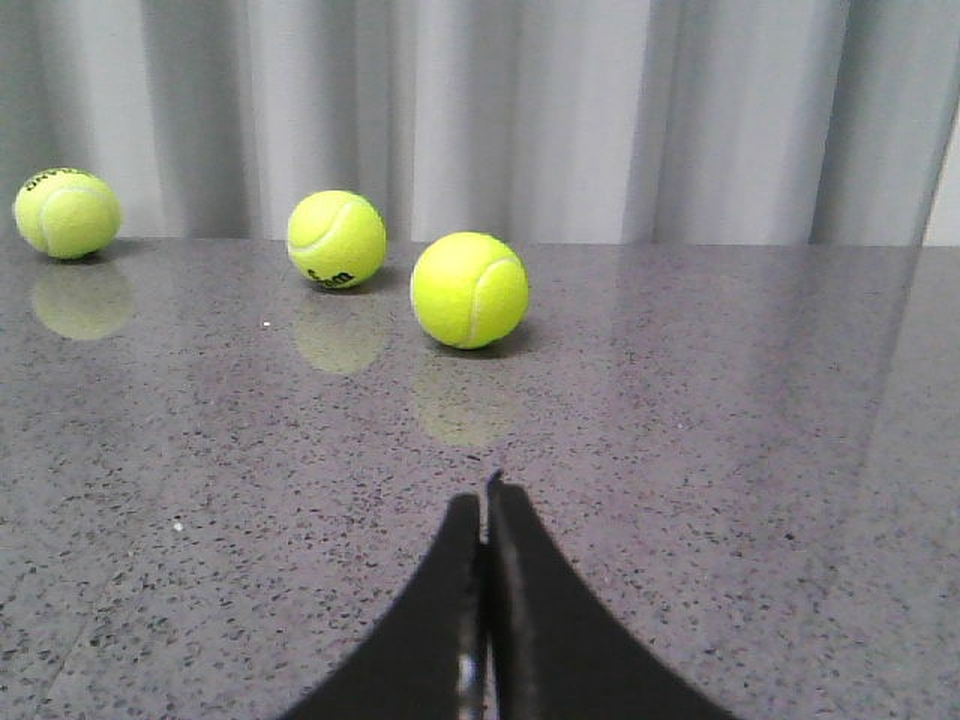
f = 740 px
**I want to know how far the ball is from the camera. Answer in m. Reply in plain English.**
Estimated at 0.399 m.

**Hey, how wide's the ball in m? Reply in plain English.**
Around 0.066 m, I'd say.

